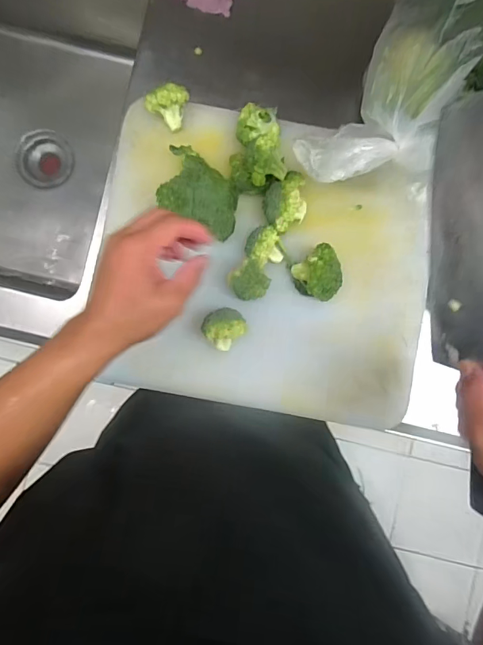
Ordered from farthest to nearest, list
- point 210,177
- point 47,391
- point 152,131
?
point 152,131 → point 210,177 → point 47,391

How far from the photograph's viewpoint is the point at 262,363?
471mm

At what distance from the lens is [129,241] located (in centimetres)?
32.1

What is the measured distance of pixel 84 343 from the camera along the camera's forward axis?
1.075ft

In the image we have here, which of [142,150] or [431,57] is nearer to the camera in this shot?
[431,57]

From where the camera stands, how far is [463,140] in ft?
0.945

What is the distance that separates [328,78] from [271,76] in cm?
7.1

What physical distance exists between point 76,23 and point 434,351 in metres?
1.106

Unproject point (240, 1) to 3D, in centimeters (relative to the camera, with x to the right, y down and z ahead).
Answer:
(-0.1, -40.2, 52.2)

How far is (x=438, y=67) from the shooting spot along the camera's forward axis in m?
0.348

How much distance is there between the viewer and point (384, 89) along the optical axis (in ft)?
1.212

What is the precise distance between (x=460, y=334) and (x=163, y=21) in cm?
50.4

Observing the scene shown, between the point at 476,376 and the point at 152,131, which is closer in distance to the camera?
the point at 476,376

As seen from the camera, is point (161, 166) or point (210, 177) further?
point (161, 166)

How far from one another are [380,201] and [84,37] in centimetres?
92.5

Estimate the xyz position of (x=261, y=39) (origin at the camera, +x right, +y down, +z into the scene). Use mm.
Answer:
(25, -354, 522)

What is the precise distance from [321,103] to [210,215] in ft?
0.662

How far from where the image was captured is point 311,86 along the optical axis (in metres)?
0.504

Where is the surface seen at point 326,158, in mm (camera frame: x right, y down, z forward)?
(74, -141, 360)

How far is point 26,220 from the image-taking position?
853mm

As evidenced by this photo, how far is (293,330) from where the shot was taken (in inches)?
18.76

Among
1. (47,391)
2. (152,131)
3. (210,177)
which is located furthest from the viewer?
(152,131)

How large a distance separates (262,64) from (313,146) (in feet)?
0.809
